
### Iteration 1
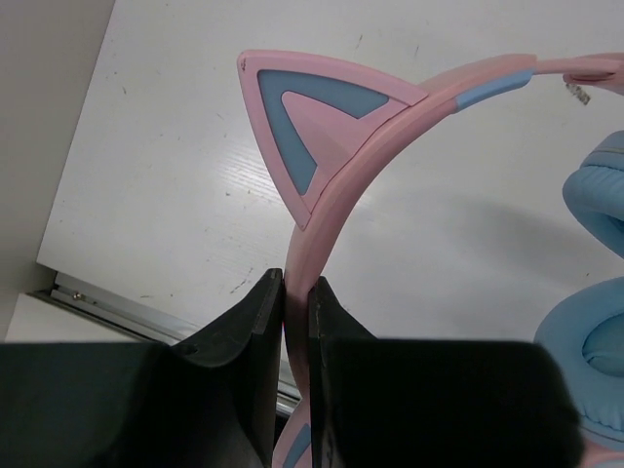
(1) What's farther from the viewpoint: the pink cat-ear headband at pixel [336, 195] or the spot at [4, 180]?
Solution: the spot at [4, 180]
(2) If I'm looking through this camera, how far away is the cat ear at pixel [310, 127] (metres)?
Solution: 0.114 metres

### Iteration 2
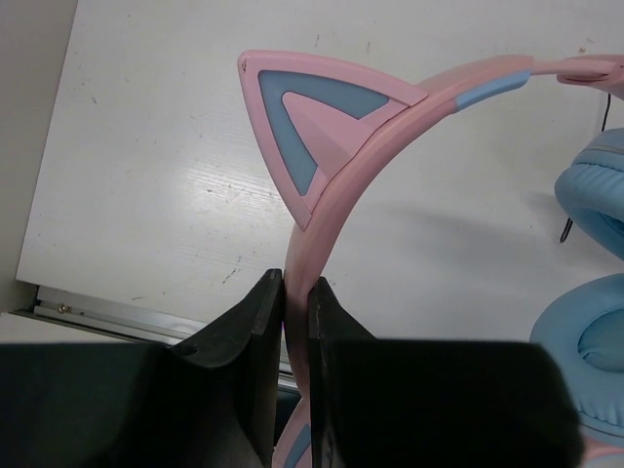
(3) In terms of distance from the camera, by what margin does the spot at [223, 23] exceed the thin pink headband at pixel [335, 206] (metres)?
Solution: 0.353 metres
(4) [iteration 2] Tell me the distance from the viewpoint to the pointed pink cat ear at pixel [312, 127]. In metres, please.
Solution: 0.114 metres
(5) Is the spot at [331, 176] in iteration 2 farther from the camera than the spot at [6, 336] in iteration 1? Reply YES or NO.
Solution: NO
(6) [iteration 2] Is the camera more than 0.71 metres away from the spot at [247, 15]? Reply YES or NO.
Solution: NO
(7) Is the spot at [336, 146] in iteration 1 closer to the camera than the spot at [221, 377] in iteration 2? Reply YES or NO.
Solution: NO
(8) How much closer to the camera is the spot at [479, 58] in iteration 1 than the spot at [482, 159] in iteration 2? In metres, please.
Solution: 0.063 metres
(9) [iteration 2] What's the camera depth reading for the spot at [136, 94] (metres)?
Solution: 0.472 metres
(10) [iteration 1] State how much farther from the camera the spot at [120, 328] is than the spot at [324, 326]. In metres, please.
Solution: 0.381 metres
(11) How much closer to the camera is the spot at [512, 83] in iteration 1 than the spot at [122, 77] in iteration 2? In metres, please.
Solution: 0.355 metres
